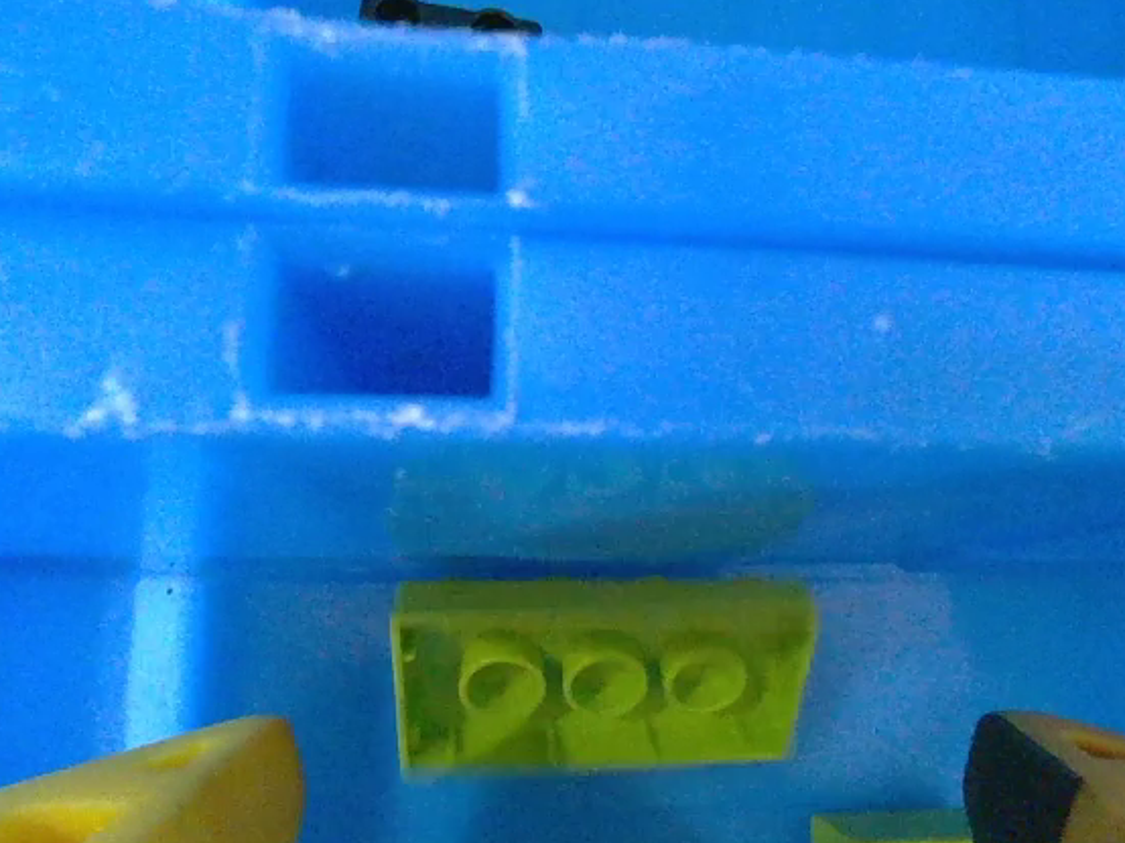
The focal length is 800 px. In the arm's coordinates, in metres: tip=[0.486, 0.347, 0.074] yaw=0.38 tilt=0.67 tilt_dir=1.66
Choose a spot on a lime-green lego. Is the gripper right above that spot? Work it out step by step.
Lime-green lego: pixel (520, 673)
Going straight down, the gripper lands at: (593, 725)
Gap right in the image ≈ -0.011 m
Gap up in the image ≈ 0.009 m
Image right, in the arm's axes = (cos(yaw), sin(yaw)) = (cos(0.38), sin(0.38)) = (0.929, 0.371)
Image up, in the arm's axes = (-sin(yaw), cos(yaw)) = (-0.371, 0.929)
Move = gap right × image right + gap up × image up = -0.011 × (0.929, 0.371) + 0.009 × (-0.371, 0.929) = (-0.014, 0.004) m
Target = tip + move = (0.486, 0.347) + (-0.014, 0.004) = (0.472, 0.351) m
Length of the move = √((-0.014)² + 0.004²) = 0.015 m
Lined up (within 0.02 m)? 0.015 < 0.02, so yes
